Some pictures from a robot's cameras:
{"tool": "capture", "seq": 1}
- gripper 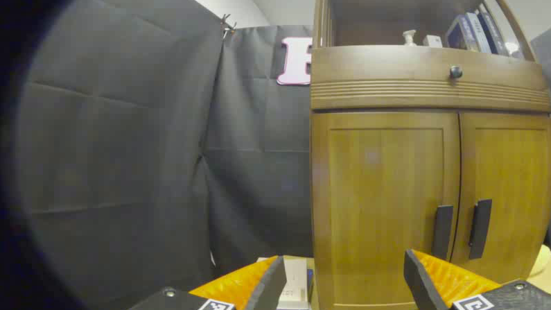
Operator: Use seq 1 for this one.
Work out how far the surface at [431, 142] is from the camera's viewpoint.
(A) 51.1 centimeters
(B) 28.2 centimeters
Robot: B
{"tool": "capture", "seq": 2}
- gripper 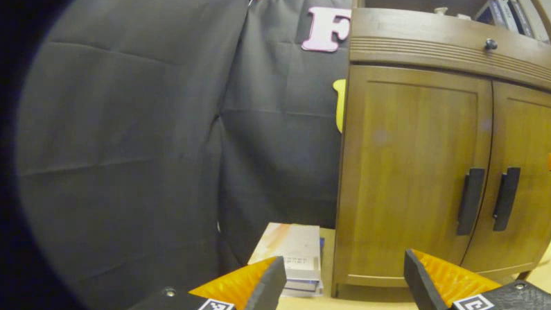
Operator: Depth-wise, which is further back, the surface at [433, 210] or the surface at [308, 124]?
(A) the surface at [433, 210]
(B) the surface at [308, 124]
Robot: B
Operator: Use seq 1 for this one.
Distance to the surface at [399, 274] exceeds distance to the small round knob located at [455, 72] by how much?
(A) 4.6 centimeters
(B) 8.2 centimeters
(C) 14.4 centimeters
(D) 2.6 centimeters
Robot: A
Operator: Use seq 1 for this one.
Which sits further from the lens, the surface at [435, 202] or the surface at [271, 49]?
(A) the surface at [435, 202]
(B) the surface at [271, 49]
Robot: B
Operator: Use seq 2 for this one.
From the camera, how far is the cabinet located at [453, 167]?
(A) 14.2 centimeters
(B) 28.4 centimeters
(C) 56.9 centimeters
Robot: B
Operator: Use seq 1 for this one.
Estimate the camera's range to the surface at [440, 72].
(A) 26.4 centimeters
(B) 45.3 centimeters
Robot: A
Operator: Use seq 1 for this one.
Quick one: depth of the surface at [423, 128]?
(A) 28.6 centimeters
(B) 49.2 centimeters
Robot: A
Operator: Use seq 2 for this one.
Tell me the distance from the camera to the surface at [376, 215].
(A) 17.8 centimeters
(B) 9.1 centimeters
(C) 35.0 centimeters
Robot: C
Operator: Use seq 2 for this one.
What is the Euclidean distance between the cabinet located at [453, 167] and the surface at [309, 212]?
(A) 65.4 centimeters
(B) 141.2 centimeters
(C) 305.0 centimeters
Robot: A
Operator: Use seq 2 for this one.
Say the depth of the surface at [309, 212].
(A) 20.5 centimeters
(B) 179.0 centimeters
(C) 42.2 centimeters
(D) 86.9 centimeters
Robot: D
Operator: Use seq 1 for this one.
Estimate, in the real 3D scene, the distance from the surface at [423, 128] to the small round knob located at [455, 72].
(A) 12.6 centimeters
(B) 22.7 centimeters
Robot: A
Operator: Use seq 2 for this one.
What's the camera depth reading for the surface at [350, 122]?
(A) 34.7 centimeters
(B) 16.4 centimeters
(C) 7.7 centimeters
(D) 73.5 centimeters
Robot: A
